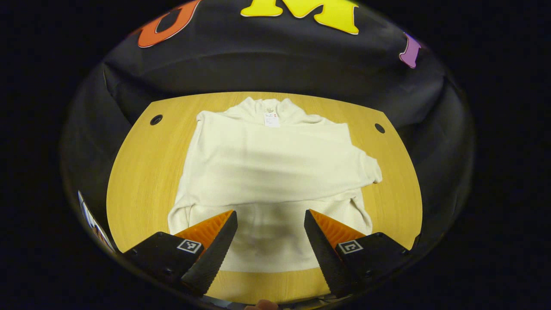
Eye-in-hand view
The depth of the spot at 383,200 is 266mm.
Comparing the spot at 372,153 with the spot at 317,209, the object at greater depth is the spot at 372,153.
The camera depth at the spot at 264,170 is 277mm.
The camera sees the spot at 259,179 at a depth of 266mm.
